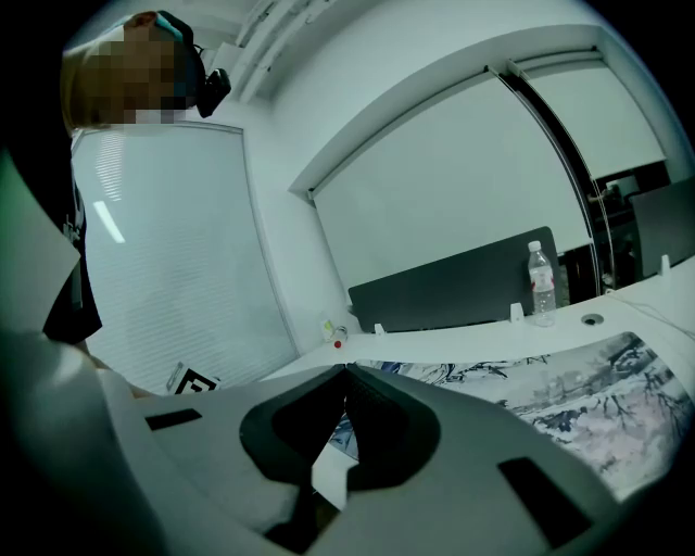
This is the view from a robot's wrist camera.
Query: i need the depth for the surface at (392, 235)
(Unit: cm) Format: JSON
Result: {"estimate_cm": 77.1}
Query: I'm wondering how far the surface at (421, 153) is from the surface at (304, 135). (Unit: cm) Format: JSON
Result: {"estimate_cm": 71.8}
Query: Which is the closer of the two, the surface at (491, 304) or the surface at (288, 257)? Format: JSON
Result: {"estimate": "surface at (491, 304)"}
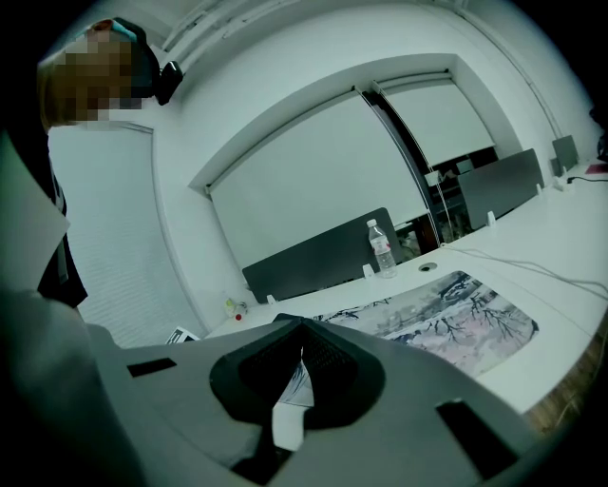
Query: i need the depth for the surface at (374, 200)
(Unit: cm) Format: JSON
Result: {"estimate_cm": 68.3}
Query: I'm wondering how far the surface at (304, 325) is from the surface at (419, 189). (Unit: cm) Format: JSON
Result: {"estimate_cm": 87.1}
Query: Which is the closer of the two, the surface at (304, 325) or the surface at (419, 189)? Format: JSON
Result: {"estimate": "surface at (304, 325)"}
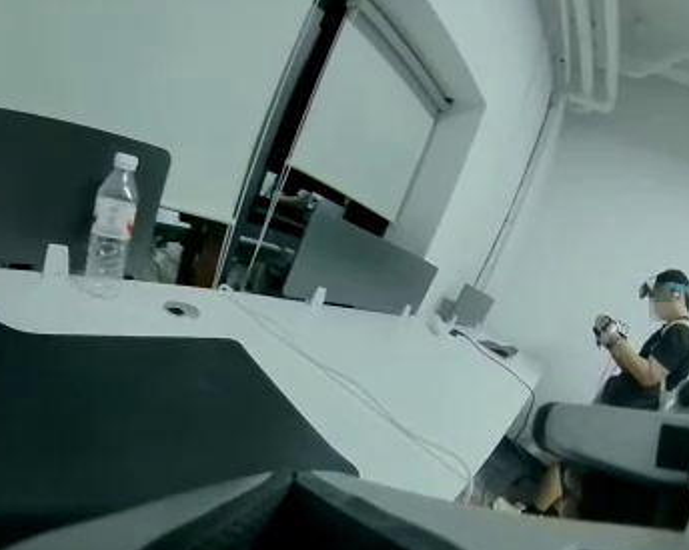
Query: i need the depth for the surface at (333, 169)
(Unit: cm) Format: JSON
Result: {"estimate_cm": 109.4}
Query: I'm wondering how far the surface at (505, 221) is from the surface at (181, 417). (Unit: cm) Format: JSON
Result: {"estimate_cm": 247.7}
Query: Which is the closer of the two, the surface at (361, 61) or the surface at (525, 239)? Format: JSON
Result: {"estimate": "surface at (361, 61)"}
